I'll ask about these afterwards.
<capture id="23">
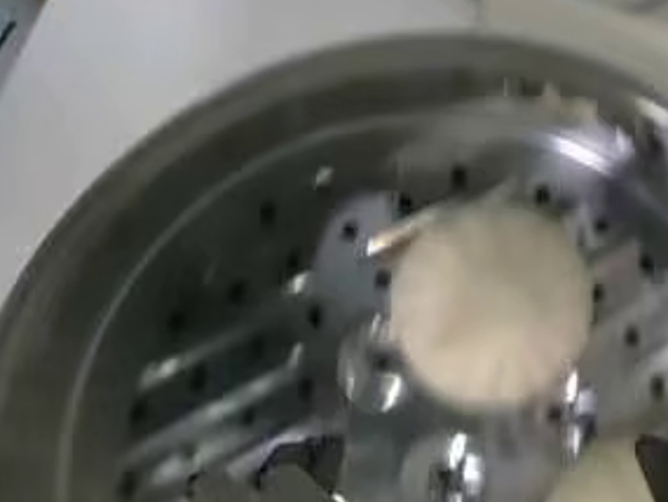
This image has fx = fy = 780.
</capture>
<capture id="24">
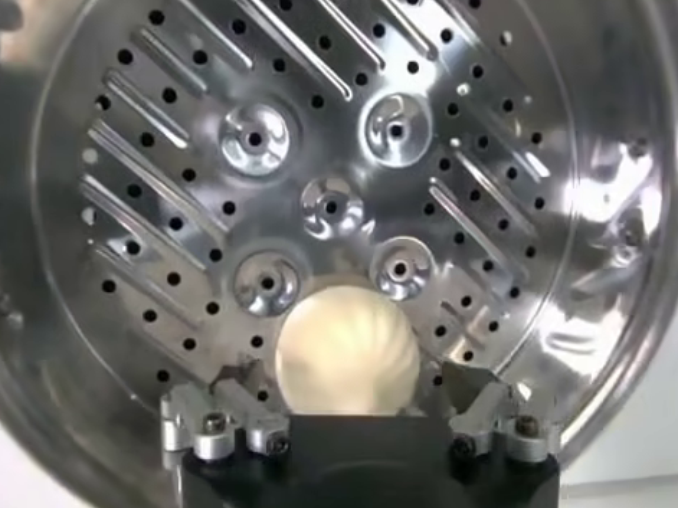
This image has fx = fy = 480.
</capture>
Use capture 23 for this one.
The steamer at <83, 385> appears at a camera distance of 29.2 centimeters.
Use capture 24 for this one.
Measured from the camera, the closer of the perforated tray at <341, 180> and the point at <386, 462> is the point at <386, 462>.
